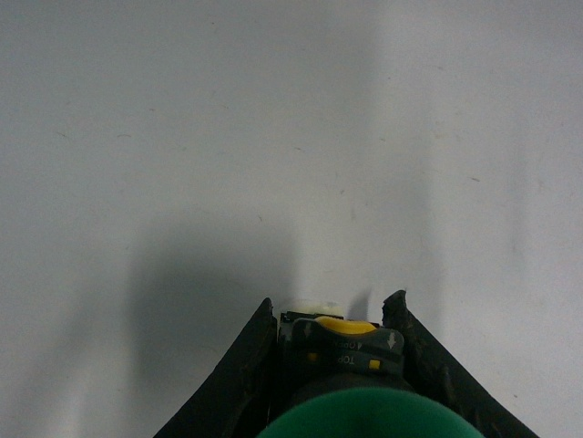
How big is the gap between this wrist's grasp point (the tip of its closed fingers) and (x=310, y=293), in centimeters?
1.3

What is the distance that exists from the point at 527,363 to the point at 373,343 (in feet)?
0.248

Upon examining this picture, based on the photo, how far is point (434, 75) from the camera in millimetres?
134

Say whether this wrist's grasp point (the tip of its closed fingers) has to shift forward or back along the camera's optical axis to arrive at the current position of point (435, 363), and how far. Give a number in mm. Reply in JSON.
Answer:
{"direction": "back", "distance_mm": 27}

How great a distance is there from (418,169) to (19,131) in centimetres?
12.8

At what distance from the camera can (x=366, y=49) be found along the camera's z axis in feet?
0.432

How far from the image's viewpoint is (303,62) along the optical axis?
127 mm

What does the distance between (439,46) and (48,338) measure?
0.163 metres

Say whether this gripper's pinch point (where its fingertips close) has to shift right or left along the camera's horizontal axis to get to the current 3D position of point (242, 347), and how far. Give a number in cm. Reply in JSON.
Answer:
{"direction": "left", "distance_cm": 2.1}

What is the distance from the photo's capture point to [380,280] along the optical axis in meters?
0.117

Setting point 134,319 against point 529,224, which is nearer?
point 134,319

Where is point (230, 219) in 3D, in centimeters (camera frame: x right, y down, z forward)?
(-2.1, -0.2, 11.5)

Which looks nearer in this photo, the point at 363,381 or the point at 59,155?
the point at 363,381

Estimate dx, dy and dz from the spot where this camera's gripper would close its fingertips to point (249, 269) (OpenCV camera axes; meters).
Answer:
(-0.024, -0.010, 0.011)

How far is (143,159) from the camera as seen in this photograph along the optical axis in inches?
4.52

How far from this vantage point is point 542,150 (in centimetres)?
13.7

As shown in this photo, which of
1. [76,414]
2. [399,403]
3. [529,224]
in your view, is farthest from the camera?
[529,224]

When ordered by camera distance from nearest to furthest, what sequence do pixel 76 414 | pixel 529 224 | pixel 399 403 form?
pixel 399 403 → pixel 76 414 → pixel 529 224

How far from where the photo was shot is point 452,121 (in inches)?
5.21

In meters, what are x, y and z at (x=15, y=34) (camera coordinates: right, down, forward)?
(-0.089, -0.061, 0.115)

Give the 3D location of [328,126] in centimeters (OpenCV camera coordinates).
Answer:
(1.0, -3.4, 12.5)

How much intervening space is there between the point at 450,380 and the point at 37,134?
5.15 inches

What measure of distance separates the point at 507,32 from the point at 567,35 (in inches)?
1.04

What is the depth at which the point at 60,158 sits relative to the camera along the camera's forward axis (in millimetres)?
111

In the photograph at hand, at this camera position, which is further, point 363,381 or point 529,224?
point 529,224

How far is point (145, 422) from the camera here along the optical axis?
0.103m

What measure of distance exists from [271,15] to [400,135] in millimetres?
62
